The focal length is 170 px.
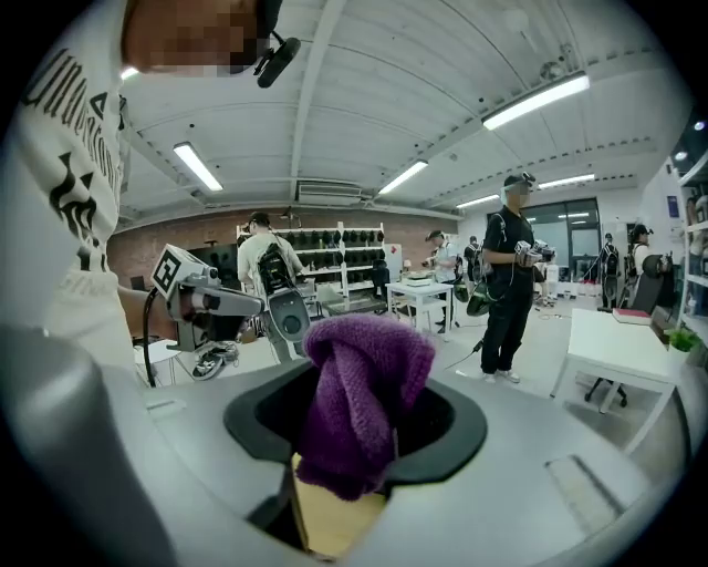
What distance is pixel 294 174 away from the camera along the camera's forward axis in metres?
2.441

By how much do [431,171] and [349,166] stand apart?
171.0 centimetres

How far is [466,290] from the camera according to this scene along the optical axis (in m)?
2.309

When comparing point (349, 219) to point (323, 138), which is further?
point (349, 219)

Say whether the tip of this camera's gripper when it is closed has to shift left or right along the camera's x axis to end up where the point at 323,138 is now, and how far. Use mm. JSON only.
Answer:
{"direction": "left", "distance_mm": 482}

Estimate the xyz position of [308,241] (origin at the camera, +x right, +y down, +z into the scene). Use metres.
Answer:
(-0.989, -0.715, 3.180)

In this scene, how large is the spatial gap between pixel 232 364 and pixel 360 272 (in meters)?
2.811

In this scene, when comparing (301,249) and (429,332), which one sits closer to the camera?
(429,332)

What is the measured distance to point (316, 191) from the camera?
3.027 meters

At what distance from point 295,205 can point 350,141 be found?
1971mm

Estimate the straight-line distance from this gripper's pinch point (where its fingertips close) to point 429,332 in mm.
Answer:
2673

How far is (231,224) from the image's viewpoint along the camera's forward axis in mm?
3040

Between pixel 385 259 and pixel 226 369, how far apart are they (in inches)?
137.94

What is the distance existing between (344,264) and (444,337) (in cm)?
227.8

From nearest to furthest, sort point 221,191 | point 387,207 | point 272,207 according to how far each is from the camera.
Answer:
point 221,191, point 272,207, point 387,207

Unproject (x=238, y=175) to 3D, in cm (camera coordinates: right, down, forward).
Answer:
(-213.0, -182.6, 231.0)

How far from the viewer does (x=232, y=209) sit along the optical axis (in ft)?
9.821

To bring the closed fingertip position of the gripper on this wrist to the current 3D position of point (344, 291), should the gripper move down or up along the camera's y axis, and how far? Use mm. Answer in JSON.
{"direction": "down", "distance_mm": 233}

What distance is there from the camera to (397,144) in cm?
213.9

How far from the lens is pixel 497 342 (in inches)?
44.53

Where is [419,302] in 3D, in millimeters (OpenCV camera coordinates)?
(719, 289, 1859)

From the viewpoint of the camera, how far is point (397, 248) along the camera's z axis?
12.790ft

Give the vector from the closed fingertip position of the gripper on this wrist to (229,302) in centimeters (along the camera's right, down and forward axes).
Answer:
(-16.9, -1.9, 8.8)

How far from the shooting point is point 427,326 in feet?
8.601

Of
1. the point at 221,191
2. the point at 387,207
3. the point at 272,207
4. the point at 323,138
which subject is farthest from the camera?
the point at 387,207

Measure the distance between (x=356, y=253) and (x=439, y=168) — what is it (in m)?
2.468

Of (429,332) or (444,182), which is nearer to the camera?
(429,332)
